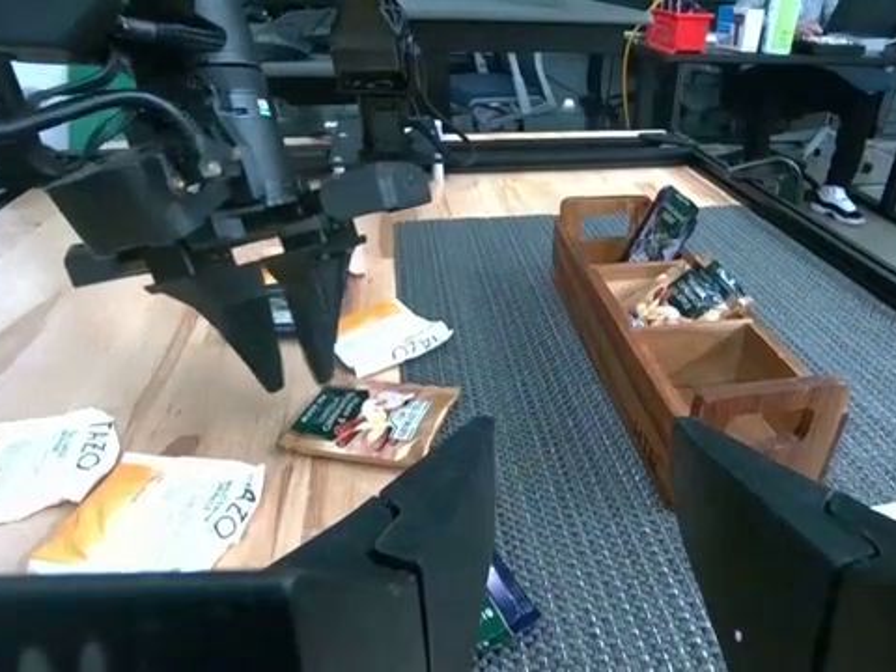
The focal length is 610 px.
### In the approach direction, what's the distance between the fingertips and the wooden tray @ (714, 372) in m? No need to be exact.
0.22

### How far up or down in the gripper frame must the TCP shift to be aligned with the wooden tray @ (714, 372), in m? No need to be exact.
down 0.08

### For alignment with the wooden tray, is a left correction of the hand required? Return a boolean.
false

